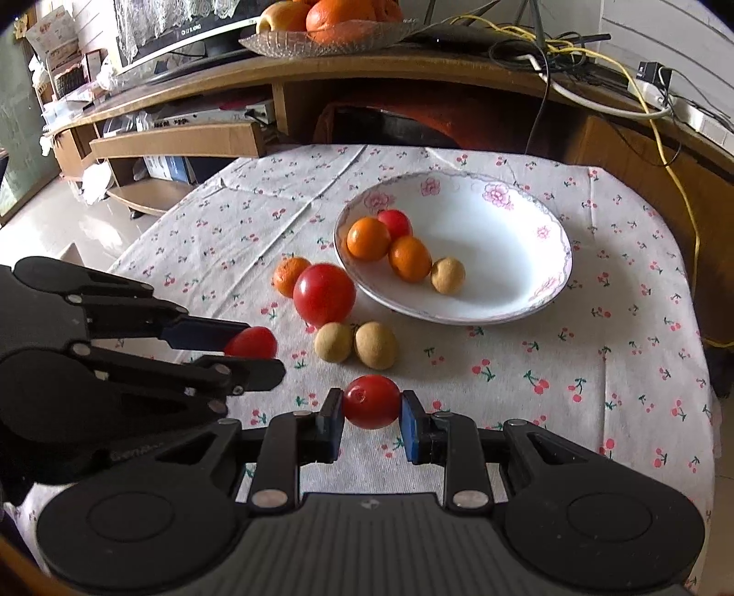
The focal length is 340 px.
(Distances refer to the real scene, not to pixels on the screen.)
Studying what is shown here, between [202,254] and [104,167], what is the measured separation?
899mm

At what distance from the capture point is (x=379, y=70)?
320 millimetres

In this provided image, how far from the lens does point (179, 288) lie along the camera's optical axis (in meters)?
0.28

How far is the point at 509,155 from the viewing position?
1.136 ft

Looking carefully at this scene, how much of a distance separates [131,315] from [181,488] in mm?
122

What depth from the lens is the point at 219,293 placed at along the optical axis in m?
0.27

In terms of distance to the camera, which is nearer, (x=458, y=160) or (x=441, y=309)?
(x=441, y=309)

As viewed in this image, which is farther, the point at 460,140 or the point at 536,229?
the point at 460,140

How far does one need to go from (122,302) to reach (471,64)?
1.271 feet

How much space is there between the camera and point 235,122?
413mm

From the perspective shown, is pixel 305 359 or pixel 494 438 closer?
pixel 494 438

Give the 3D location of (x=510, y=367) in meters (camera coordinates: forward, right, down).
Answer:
(0.207, 0.091, 0.032)

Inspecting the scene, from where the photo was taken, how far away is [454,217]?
0.30 meters

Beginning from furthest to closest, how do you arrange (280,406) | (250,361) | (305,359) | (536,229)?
(536,229)
(305,359)
(280,406)
(250,361)

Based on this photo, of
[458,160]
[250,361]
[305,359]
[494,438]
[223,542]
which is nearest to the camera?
[223,542]

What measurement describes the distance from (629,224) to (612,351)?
0.591ft

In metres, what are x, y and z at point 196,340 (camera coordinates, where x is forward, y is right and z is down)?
(0.169, -0.094, 0.012)

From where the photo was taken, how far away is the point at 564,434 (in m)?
0.17

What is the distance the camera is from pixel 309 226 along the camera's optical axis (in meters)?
0.32

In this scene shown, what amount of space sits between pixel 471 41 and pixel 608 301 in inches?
15.20

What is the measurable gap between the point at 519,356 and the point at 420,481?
4.12 inches

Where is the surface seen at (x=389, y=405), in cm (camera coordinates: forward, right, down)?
(13.8, 0.8, 3.6)

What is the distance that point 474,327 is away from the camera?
231mm
